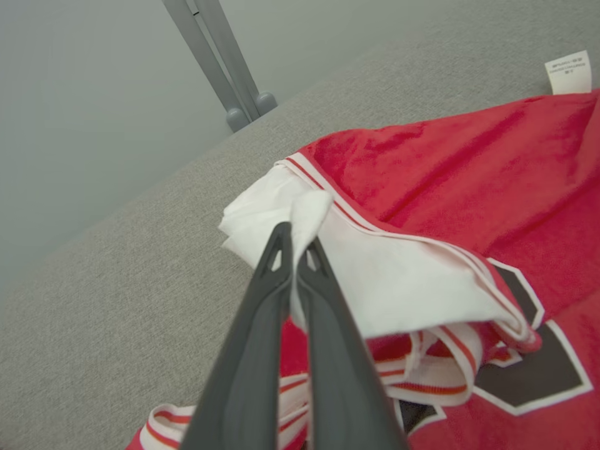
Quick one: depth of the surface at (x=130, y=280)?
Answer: 9.6 inches
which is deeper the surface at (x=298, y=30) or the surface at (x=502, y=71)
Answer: The surface at (x=298, y=30)
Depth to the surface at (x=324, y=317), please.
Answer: 2.8 inches
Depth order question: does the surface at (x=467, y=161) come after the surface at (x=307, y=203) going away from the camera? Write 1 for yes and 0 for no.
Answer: 1
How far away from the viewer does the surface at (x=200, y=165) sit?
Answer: 12.8 inches
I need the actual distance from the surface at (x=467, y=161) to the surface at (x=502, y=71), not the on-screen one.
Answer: 4.6 inches
